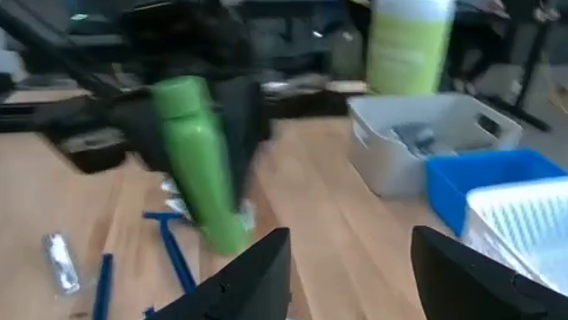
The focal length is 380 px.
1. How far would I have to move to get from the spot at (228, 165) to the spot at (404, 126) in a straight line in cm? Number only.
39.4
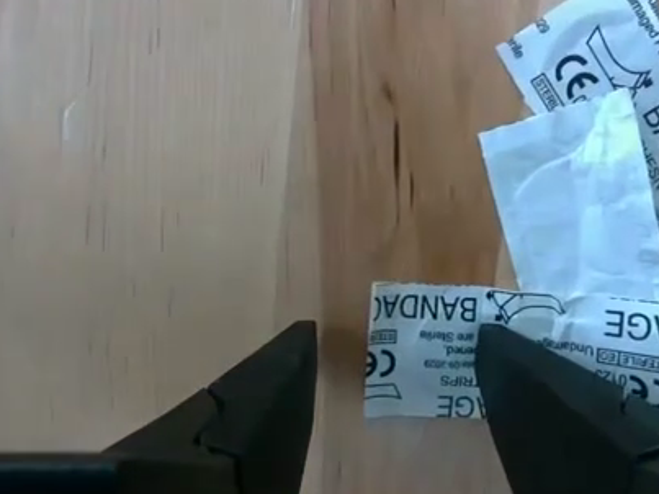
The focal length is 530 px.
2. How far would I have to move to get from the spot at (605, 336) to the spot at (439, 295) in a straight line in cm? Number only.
2.6
